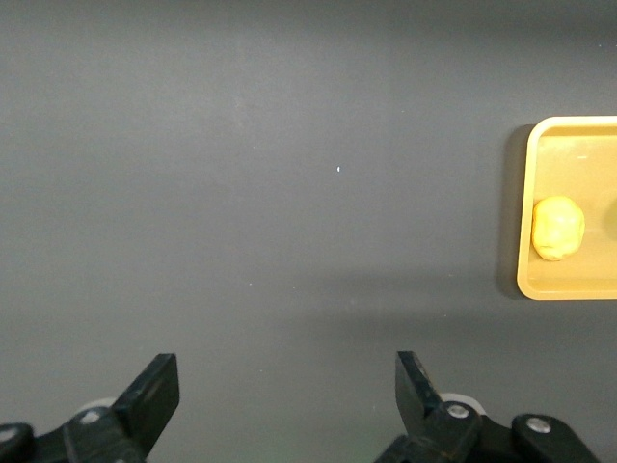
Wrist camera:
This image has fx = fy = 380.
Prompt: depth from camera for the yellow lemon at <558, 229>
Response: The depth is 20.2 inches.

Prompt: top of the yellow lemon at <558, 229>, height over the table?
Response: Its top is 2.1 inches up.

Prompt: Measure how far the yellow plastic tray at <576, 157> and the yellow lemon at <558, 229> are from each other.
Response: ~4.7 inches

